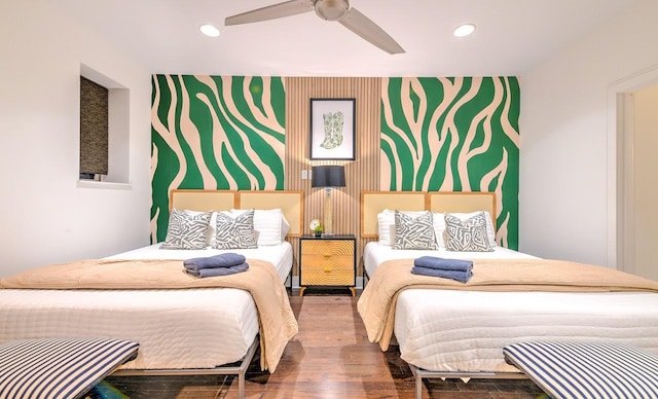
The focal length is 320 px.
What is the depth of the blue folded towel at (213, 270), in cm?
195.3
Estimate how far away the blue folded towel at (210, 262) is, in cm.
198.7
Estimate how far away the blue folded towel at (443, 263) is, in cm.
199.2
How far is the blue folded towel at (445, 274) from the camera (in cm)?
194.5
